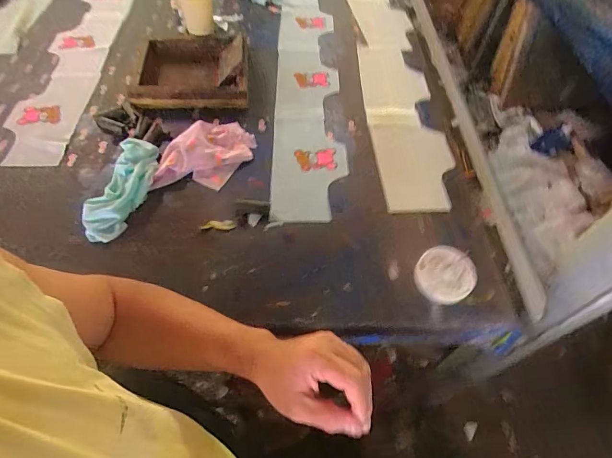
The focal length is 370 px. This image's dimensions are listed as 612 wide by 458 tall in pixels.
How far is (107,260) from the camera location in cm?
63.3

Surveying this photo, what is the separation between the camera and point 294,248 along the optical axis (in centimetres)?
65.3

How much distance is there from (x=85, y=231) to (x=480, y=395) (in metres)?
1.427

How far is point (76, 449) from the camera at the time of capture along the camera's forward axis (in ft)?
0.827

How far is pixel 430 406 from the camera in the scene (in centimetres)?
137.4

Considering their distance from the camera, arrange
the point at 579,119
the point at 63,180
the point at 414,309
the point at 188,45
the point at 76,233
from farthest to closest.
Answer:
1. the point at 579,119
2. the point at 188,45
3. the point at 63,180
4. the point at 76,233
5. the point at 414,309

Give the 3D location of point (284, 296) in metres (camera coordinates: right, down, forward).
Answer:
(-0.036, 0.111, 0.602)

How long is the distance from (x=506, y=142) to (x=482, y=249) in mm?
1947

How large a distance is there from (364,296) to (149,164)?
1.600ft

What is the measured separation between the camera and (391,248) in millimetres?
649

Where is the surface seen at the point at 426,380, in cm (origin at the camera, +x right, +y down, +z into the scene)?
(45.8, 57.7, 140.2)

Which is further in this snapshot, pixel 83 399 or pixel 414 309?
pixel 414 309

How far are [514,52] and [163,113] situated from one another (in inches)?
85.75

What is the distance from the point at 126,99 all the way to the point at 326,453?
125.9 cm

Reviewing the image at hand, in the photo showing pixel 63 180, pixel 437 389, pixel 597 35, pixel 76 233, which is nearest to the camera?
pixel 76 233

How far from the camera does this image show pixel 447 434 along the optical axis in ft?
4.377

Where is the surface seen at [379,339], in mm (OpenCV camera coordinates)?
(119, 181, 600)

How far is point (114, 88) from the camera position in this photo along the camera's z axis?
89.1 cm

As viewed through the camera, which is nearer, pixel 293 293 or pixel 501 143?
pixel 293 293

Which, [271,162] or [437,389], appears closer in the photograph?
[271,162]

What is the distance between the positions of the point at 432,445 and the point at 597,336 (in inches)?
54.78

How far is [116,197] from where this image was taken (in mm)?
681

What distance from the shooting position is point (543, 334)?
0.722 m
